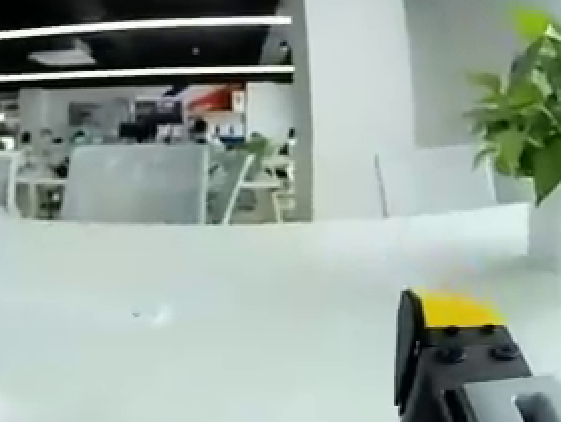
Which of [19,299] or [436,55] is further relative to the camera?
[436,55]

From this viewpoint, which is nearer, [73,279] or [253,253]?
[73,279]

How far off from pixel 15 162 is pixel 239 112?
3.147 meters

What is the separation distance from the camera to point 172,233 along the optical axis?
2.984ft

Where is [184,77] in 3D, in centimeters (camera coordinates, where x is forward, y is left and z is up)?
(449.3, 104.9, 147.9)

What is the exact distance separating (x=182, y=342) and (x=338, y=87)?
2.702 m

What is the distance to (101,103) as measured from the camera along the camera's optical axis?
4.309 meters

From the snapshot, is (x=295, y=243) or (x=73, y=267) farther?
(x=295, y=243)

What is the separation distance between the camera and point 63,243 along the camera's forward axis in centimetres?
74.4

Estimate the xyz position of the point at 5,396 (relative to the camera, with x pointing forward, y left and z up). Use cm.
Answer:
(25.3, 18.9, -15.4)

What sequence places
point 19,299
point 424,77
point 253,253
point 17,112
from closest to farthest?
point 19,299
point 253,253
point 424,77
point 17,112

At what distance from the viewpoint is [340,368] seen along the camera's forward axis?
36.3cm

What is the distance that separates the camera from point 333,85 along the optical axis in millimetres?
2871

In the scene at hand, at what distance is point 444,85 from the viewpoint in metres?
2.817

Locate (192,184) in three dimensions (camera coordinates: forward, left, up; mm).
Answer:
(1215, 253, 75)

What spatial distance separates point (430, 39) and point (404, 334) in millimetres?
3309

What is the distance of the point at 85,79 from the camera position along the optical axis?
4.239 meters

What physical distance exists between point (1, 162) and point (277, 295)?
1715mm

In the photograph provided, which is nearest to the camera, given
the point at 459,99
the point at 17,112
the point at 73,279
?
the point at 73,279

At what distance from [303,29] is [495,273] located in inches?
106.21

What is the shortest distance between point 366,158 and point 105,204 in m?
2.095

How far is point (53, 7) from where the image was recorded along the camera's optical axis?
3480 millimetres

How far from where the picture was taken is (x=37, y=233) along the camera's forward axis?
81.6cm
